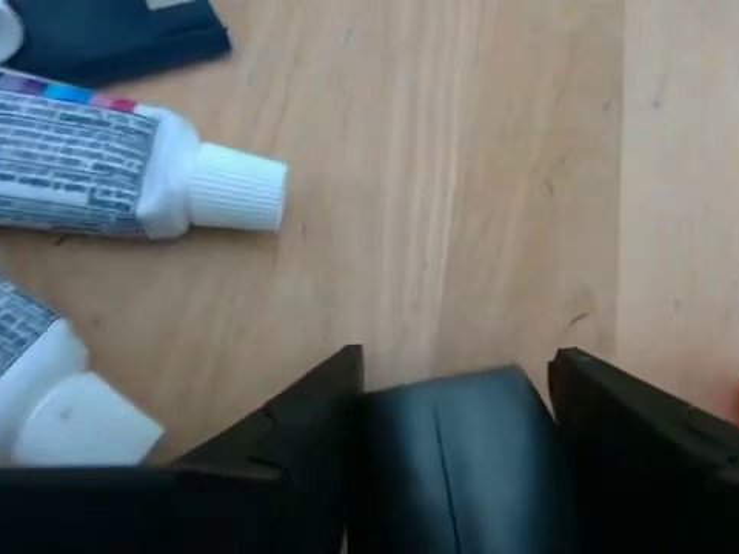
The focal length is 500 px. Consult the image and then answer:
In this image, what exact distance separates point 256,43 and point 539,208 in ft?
0.270

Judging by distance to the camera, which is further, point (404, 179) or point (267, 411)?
point (404, 179)

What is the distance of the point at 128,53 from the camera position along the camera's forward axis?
0.116 metres

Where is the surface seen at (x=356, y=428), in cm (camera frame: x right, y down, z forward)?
(-0.2, 2.7, 9.0)

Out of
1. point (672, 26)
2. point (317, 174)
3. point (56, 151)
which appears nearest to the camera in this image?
point (56, 151)

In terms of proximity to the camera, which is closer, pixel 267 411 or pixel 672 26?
pixel 267 411

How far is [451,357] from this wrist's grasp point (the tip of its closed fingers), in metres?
0.006

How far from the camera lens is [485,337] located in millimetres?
116

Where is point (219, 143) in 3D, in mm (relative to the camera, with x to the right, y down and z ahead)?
(-34, -31, 118)

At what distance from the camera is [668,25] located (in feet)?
0.495

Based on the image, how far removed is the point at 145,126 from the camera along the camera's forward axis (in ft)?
0.323

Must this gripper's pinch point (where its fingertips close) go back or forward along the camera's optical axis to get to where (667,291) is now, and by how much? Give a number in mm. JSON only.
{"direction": "forward", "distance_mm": 20}

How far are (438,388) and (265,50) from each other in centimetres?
9.3

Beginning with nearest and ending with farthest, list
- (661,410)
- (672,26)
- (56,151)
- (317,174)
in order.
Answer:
1. (661,410)
2. (56,151)
3. (317,174)
4. (672,26)

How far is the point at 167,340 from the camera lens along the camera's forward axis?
0.106 meters

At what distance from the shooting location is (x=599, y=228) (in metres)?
0.129

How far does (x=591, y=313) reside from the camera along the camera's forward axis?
12.2 centimetres

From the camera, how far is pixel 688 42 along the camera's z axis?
15.1 cm

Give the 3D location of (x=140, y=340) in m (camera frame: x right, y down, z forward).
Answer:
(-0.046, 0.013, 0.105)

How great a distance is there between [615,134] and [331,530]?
0.125 m

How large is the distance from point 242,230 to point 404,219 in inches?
1.47

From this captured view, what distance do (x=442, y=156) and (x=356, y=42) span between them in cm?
3.8

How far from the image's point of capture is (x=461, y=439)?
0.274 ft

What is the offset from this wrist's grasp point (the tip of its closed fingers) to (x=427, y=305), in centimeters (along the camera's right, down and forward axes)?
(-0.6, -1.3, 0.8)

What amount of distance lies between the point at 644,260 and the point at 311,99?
0.096 m

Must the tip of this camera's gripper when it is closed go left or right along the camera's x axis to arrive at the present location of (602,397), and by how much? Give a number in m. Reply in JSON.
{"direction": "right", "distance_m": 0.019}

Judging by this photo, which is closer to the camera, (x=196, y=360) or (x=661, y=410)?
(x=661, y=410)
